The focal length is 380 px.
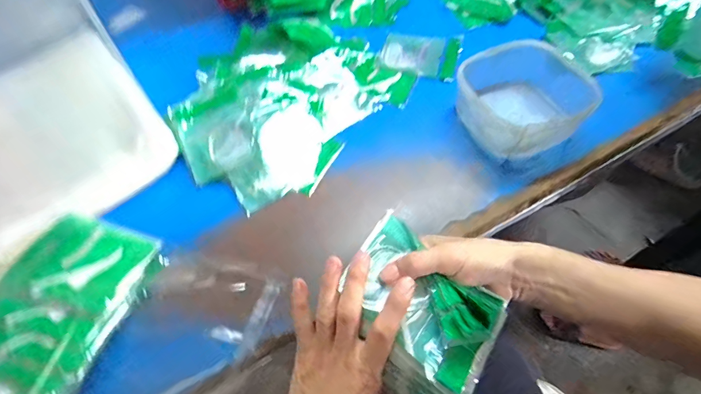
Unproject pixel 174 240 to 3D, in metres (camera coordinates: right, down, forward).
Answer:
(-0.226, 0.056, 0.494)

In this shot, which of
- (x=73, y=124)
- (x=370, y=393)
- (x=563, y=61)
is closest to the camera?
(x=370, y=393)

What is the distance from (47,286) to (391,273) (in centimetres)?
36.7

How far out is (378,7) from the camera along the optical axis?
74.7 cm

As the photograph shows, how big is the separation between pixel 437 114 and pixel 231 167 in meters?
0.317

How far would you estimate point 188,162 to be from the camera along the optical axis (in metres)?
0.545

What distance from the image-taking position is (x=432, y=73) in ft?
2.067

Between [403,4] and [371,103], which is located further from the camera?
[403,4]

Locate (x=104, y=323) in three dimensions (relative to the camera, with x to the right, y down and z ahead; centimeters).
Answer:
(-26.6, 13.7, 41.5)

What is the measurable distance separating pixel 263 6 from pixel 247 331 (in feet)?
1.742

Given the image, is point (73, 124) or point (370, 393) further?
point (73, 124)

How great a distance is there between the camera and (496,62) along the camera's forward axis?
0.603 metres

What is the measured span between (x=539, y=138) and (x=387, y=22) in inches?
15.03

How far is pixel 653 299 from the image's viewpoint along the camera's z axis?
0.342 m

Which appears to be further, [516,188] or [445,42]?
[445,42]

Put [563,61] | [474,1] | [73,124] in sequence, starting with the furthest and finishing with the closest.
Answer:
[474,1] → [73,124] → [563,61]

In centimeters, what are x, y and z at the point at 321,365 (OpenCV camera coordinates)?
(-2.4, 14.2, 32.3)

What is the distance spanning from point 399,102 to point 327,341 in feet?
1.334

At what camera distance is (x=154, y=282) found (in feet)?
1.509

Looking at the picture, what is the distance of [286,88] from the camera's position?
58.9 cm

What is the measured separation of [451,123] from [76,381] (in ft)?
1.812

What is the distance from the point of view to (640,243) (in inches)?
47.89

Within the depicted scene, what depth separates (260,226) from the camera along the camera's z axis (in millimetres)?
509
